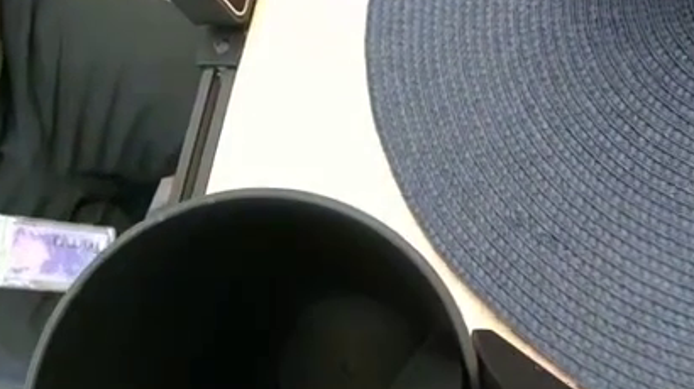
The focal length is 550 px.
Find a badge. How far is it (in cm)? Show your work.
Pixel: (33, 254)
Opposite edges: (32, 289), (40, 219)
Size in pixels = sqrt((40 - 32)^2 + (289 - 219)^2) = 70 px
Real size: about 7.2 cm
Depth = focal length * real size / size in pixels = 550 * 7.2 / 70 = 56.6 cm
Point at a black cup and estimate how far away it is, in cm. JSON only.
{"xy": [202, 357], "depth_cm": 13.5}
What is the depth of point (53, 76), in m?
0.537
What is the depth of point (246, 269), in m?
0.127
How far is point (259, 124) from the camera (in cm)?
27.0
